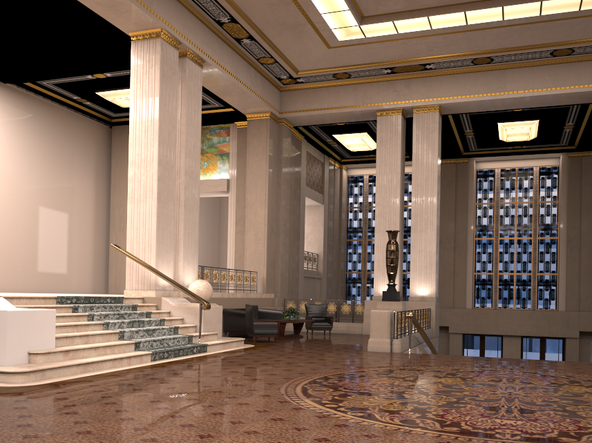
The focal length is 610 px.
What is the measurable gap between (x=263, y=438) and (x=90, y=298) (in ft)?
23.4

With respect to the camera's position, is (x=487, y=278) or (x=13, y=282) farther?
(x=487, y=278)

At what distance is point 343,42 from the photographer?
51.0 ft

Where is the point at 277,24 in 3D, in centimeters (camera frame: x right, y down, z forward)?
(-43, -451, 1465)

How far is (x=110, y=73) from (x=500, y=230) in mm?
15024

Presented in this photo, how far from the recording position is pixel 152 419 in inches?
195

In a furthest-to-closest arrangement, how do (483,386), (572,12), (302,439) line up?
(572,12) > (483,386) > (302,439)

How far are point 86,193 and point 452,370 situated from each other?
13.6m

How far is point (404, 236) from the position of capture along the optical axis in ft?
80.1

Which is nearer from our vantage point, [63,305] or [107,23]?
[63,305]

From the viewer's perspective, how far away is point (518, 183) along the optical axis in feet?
76.1

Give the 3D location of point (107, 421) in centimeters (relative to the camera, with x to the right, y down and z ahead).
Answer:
(-154, 163, 481)

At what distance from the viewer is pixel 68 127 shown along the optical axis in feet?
60.1

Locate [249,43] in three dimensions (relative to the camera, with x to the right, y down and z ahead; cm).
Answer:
(-113, -434, 1551)

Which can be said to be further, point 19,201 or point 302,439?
point 19,201

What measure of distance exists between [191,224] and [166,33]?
3.95 metres

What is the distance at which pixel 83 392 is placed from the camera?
6182mm

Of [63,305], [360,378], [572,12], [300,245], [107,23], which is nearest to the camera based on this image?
[360,378]

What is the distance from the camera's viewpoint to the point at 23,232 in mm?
16398

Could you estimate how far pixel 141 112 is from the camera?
1268 cm

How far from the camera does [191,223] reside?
13.6m

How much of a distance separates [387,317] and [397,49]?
7.53m

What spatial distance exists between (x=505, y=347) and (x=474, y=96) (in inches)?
388
